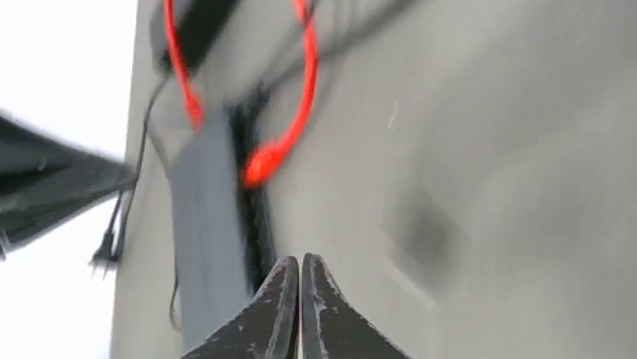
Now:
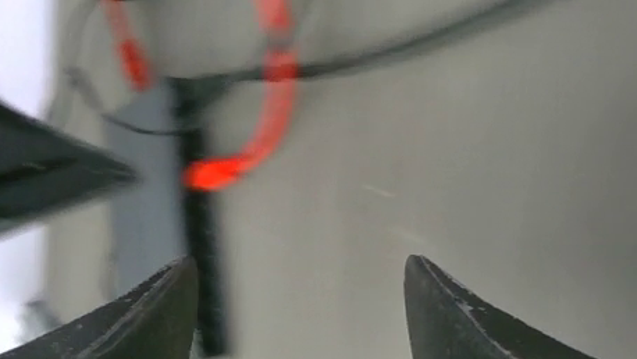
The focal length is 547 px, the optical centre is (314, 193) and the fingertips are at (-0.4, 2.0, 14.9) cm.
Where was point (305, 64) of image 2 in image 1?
[327, 49]
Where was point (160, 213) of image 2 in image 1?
[221, 214]
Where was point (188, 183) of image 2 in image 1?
[242, 182]
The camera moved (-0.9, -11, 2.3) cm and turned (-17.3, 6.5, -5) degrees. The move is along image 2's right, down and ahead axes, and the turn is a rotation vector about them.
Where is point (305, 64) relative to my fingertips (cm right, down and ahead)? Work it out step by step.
In image 1: (327, 49)
Lens distortion: small
Corrected for the turn = (327, 49) rotated by (17.3, -6.5, 5) degrees = (284, -151)
Shift in y = -151 - 64 = -215 px
Pixels from centre = -151 - 193 = -344 px
Depth = (focal length * move down - pixels from centre * move ahead) / shift = (547 * (-11) - (-344) * 2.3) / (-215) = (-6017 - (-791.2)) / (-215) = -5225.8 / (-215) = 24.3 cm
Right of the camera = (x - centre x) * depth / focal length = (305 - 314) * 24.3 / 547 = -0.4 cm
Down from the camera = (y - centre y) * depth / focal length = (64 - 193) * 24.3 / 547 = -5.7 cm
Offset = (right, down, depth) - fingertips = (-0.4, -5.7, 24.3) - (-0.4, 2.0, 14.9) = (0.0, -7.7, 9.4) cm
Between the fingers? no
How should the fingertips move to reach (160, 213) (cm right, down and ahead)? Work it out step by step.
In image 1: (221, 214)
Lens distortion: small
Corrected for the turn = (221, 214) rotated by (17.3, -6.5, 5) degrees = (156, 32)
Shift in y = 32 - 213 = -181 px
Pixels from centre = 32 - 193 = -161 px
Depth = (focal length * move down - pixels from centre * move ahead) / shift = (547 * (-11) - (-161) * 2.3) / (-181) = (-6017 - (-370.3)) / (-181) = -5646.7 / (-181) = 31.2 cm
Right of the camera = (x - centre x) * depth / focal length = (160 - 314) * 31.2 / 547 = -8.8 cm
Down from the camera = (y - centre y) * depth / focal length = (213 - 193) * 31.2 / 547 = 1.1 cm
Offset = (right, down, depth) - fingertips = (-8.8, 1.1, 31.2) - (-0.4, 2.0, 14.9) = (-8.4, -0.9, 16.3) cm
Between the fingers? no
